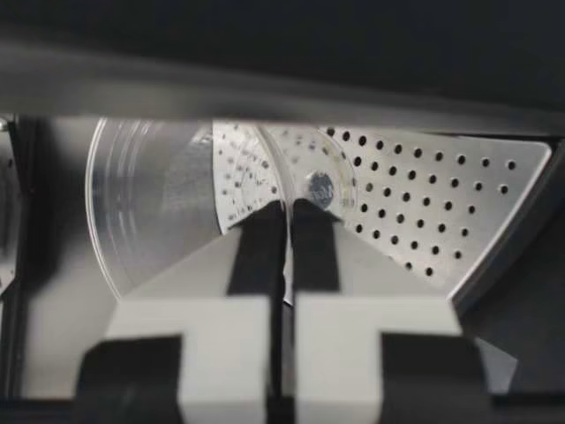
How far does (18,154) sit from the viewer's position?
0.535 metres

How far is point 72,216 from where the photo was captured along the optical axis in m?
0.501

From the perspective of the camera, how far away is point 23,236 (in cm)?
53.5

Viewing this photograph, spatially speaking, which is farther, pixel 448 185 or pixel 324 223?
pixel 448 185

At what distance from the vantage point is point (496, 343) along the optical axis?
0.220 metres

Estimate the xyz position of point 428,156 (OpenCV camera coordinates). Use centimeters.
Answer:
(5.5, -2.4, 21.0)

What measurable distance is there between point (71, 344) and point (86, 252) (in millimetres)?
91

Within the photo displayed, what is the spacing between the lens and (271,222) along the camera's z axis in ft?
0.337

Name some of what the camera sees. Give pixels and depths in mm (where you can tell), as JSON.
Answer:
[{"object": "tray", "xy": [424, 213], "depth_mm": 212}, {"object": "cup wall", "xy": [159, 193]}]

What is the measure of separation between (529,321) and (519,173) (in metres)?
0.061

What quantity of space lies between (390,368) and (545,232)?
0.170 metres

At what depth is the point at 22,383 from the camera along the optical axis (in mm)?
597

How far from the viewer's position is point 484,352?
224mm

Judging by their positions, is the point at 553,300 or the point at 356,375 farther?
the point at 553,300

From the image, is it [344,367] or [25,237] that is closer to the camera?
[344,367]

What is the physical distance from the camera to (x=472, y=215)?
0.650 ft

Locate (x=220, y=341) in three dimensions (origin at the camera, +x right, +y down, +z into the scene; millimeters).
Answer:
(-7, 14, 66)
